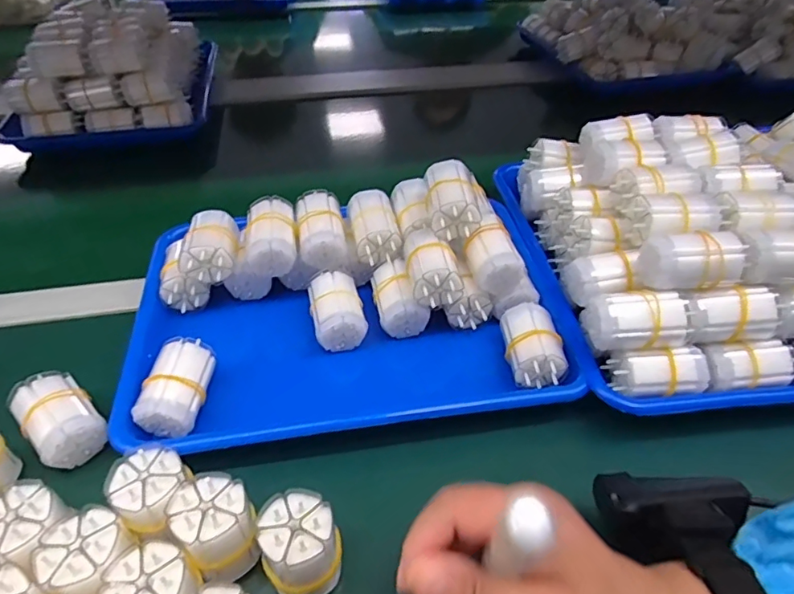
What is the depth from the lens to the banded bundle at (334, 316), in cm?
43.1
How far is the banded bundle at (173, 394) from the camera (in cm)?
36.7
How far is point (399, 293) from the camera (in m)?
0.419
